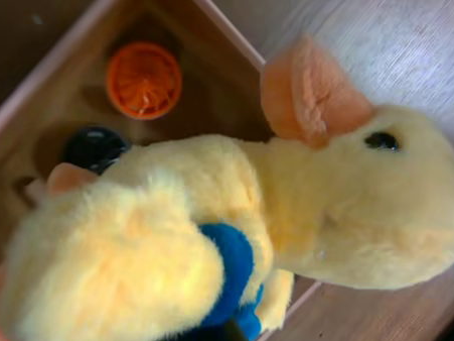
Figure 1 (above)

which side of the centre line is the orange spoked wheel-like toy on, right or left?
left
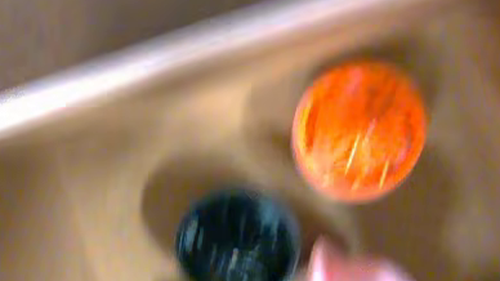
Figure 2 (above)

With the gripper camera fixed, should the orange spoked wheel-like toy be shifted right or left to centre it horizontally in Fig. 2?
left
